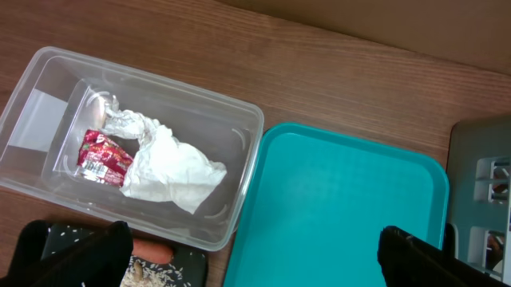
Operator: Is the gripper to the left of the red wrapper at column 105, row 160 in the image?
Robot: no
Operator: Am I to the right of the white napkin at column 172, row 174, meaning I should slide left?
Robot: yes
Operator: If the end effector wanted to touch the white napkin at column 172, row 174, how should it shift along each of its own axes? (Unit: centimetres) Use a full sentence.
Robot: The gripper should go 12 centimetres to the left, 13 centimetres down and 25 centimetres forward.
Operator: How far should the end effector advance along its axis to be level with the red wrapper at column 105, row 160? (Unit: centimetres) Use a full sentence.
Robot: Moving straight along its axis, the tool tip reaches the level of the red wrapper at column 105, row 160 after 26 centimetres.
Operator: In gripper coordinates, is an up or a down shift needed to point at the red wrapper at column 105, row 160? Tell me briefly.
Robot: Shift down.
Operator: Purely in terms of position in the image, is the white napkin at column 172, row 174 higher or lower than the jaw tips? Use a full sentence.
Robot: In the image, the white napkin at column 172, row 174 appears higher than the jaw tips.
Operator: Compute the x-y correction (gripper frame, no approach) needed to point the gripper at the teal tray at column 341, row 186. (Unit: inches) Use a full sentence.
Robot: It's 5 inches to the right and 7 inches down in the gripper's frame.
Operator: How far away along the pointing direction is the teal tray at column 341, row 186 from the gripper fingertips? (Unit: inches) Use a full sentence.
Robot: The approach-axis offset between the TCP and the teal tray at column 341, row 186 is 11 inches.
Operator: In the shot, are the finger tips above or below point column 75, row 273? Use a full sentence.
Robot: The finger tips appear above point column 75, row 273 in the shot.
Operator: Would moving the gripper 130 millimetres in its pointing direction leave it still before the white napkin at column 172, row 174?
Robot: yes
